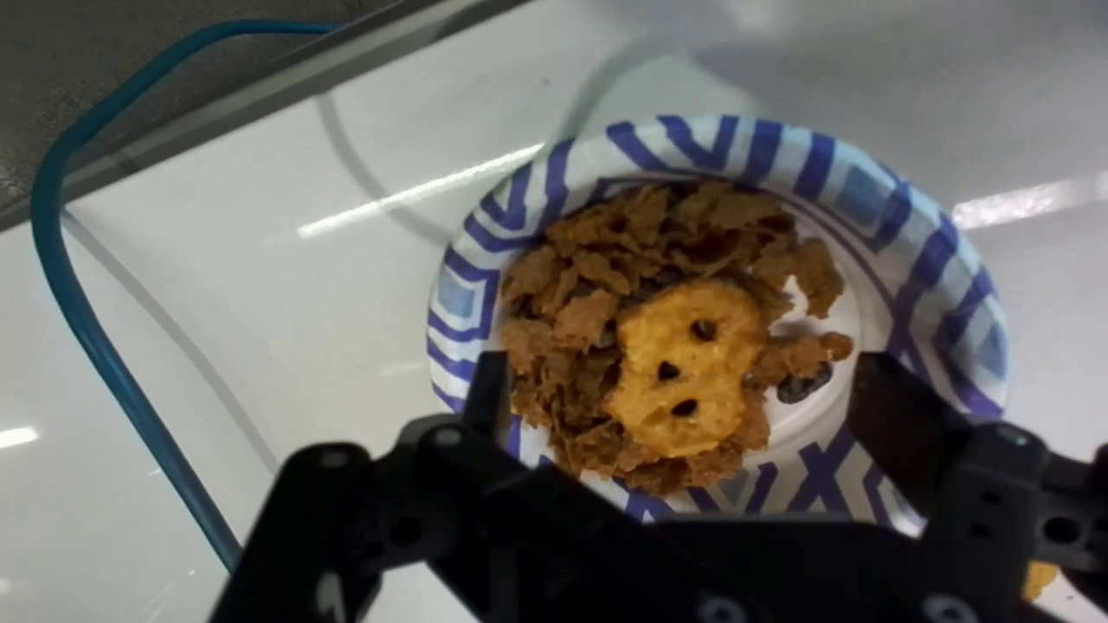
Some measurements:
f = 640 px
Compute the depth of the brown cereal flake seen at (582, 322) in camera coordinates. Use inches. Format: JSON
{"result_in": 7.2}
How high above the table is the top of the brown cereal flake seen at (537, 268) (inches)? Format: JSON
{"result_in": 1.2}
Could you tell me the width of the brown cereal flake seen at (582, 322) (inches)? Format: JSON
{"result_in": 0.5}
